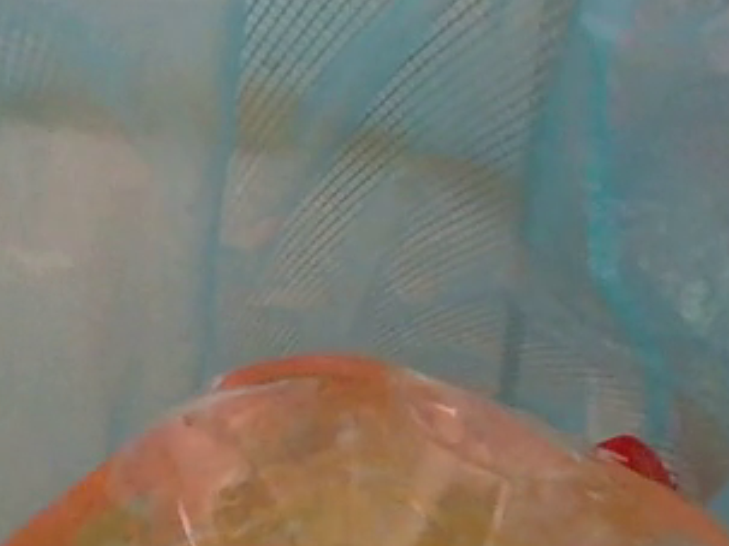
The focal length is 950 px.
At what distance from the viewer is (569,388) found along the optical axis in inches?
9.83

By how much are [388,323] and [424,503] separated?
207 millimetres

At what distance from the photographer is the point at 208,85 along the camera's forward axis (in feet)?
0.788

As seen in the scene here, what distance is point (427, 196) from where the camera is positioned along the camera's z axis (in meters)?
0.249

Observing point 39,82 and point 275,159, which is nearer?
point 39,82

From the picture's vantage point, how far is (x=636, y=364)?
217mm

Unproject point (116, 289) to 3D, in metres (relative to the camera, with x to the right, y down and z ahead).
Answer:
(-0.074, 0.005, 0.279)

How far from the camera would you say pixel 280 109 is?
0.808ft

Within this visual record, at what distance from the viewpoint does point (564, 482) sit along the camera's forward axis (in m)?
0.071

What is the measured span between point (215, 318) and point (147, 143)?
5.9 centimetres

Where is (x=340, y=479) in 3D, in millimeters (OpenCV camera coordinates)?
(-2, 15, 70)

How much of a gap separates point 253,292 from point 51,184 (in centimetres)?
6.5

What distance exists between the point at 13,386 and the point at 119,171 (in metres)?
0.072

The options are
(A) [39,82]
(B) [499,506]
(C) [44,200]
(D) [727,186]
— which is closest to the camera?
(B) [499,506]

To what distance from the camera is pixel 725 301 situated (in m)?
0.177

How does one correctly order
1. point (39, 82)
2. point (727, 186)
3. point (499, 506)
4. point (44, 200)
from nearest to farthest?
point (499, 506) < point (727, 186) < point (39, 82) < point (44, 200)

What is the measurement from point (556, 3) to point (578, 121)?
0.084ft

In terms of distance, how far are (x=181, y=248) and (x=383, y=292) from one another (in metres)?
0.061

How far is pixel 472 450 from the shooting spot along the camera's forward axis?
7.2 cm

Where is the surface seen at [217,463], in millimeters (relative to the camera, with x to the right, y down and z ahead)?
(-11, 14, 72)

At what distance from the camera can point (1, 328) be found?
10.35 inches

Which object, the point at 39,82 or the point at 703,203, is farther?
the point at 39,82

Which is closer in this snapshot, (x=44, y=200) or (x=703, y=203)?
(x=703, y=203)
